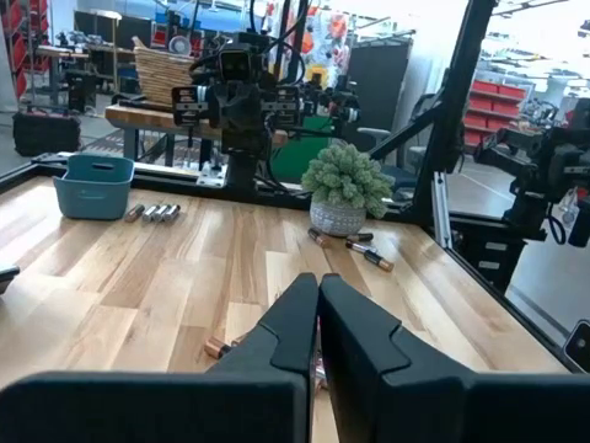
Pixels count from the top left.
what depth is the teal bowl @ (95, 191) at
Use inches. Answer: The teal bowl @ (95, 191) lies at roughly 21.7 in from the camera.
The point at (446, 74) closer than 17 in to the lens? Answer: Nope
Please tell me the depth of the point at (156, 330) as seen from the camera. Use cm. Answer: Looking through the camera, the point at (156, 330) is about 37.5 cm away.
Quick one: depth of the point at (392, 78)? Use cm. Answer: The point at (392, 78) sits 461.5 cm from the camera.
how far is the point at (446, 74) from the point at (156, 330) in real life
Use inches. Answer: The point at (156, 330) and the point at (446, 74) are 25.5 in apart.
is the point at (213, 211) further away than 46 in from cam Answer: Nope
